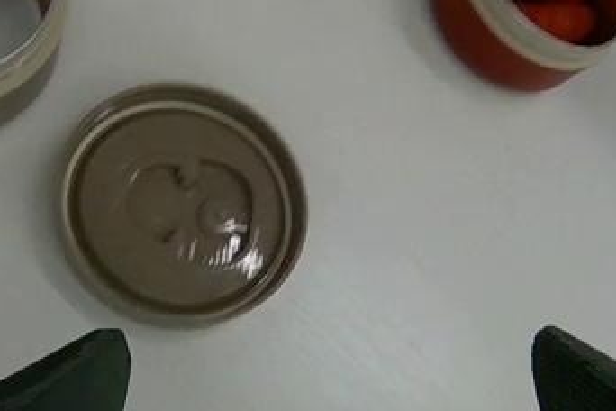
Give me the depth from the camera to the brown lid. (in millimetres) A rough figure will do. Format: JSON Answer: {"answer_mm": 335}
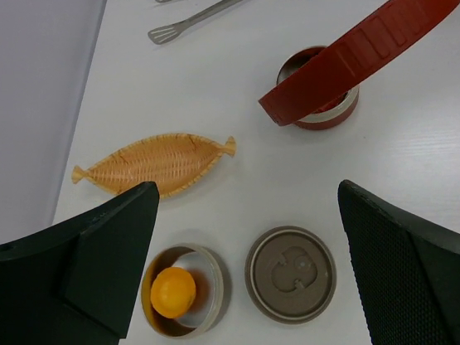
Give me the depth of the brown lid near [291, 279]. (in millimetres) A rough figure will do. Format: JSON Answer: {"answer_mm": 412}
